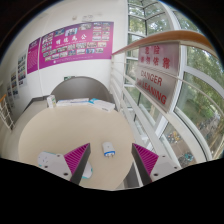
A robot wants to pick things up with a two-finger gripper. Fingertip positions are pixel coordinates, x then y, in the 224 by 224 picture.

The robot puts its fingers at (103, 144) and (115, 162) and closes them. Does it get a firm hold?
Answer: No

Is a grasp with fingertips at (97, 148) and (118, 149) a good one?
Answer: Yes

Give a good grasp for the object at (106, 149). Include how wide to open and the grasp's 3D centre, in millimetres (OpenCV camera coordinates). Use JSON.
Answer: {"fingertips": [[100, 149], [115, 146]], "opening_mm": 54, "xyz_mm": [-15, 124, 281]}

